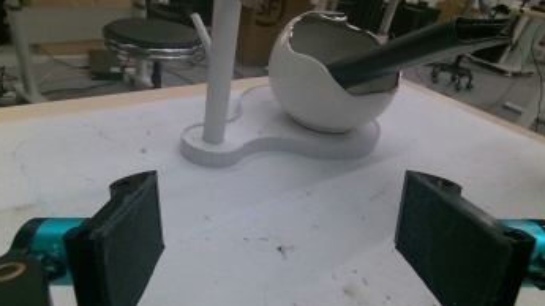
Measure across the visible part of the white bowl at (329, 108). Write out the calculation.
Physical size ≈ 12.8 cm
Edges: (284, 28), (375, 119)
Size in pixels = √((375 - 284)² + (119 - 28)²) = 129 px
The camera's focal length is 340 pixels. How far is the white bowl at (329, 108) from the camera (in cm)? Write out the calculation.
Distance = focal length × physical size / size in pixels = 340 × 12.8 / 129 = 33.7 cm
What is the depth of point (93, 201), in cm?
24.6
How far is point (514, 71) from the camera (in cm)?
324.8
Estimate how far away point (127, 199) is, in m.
0.083
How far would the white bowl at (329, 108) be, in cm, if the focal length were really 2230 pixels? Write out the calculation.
Distance = focal length × physical size / size in pixels = 2230 × 12.8 / 129 = 221.3 cm
